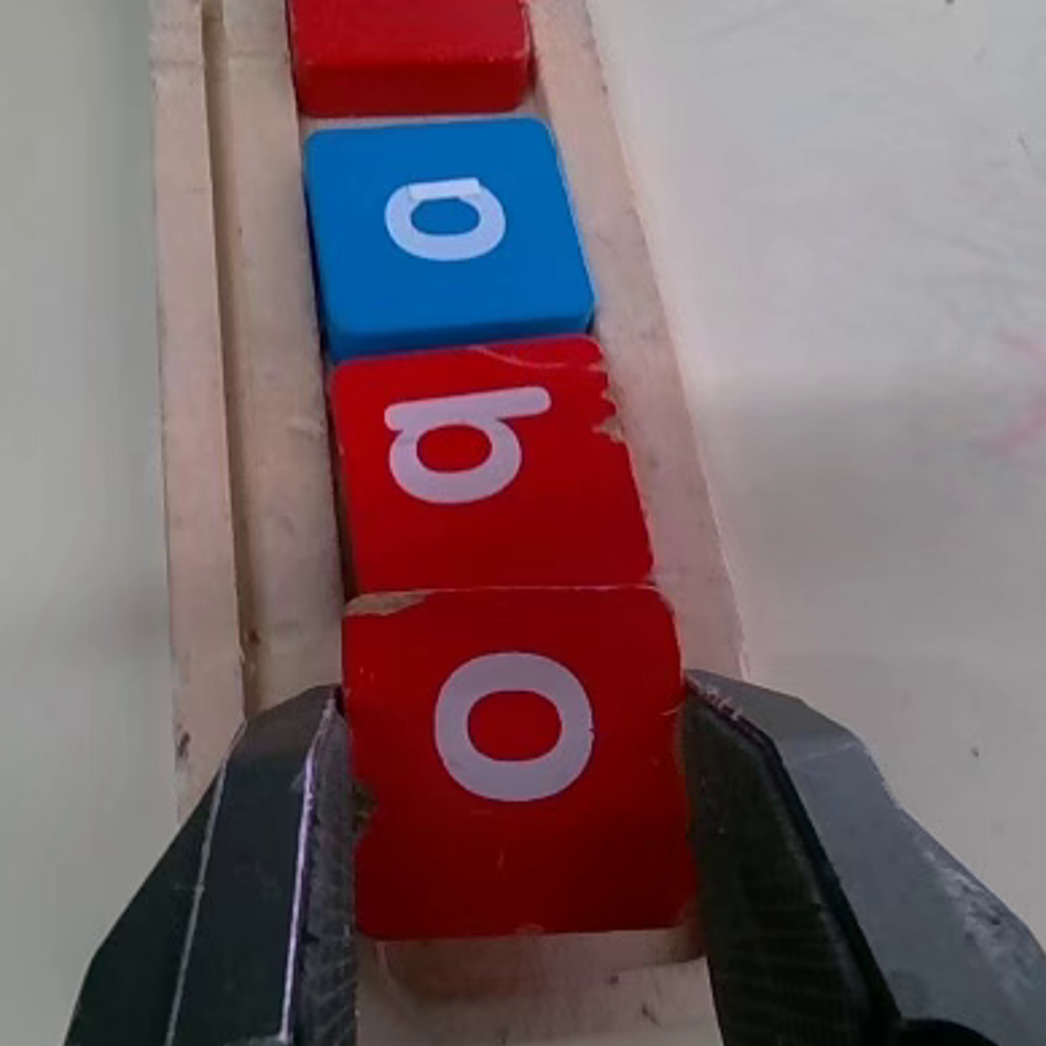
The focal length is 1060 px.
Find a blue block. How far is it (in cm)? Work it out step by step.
Location: (442, 227)
Opposite edges: (315, 246), (572, 217)
Size in pixels = sqrt((572 - 315)**2 + (246 - 217)**2) = 259 px
Actual size ~ 3.1 cm
Distance from the camera = focal length * actual size / size in pixels = 1060 * 3.1 / 259 = 12.7 cm
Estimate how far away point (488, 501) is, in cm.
11.3
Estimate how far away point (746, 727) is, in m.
0.083
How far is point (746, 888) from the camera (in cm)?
7.9
